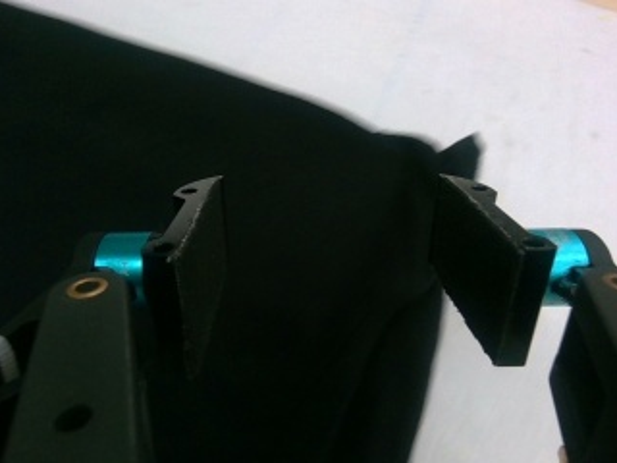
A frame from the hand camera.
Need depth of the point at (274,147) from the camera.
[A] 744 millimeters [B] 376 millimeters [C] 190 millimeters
C
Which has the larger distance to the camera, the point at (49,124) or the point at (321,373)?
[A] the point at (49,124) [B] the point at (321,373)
A
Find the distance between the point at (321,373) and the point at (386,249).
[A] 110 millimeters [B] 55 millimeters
B
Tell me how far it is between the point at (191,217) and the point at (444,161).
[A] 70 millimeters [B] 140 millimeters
B
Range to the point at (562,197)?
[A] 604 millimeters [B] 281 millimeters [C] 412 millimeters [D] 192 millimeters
D
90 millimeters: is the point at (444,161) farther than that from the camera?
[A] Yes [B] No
A
